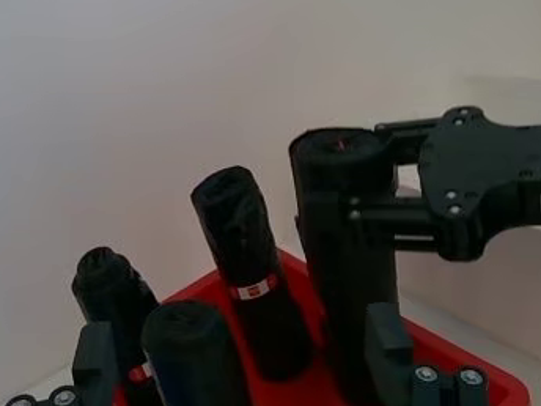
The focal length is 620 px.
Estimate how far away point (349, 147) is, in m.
0.301
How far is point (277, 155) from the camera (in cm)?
60.6
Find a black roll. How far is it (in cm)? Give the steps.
Position in the image: (189, 343)
Edge pixels: (164, 399), (243, 371)
Size in pixels = √((243 − 164)² + (399 − 371)²) = 84 px
Actual size ≈ 3.7 cm
Depth = focal length × actual size ÷ size in pixels = 620 × 3.7 ÷ 84 = 27.3 cm
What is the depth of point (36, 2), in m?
0.476
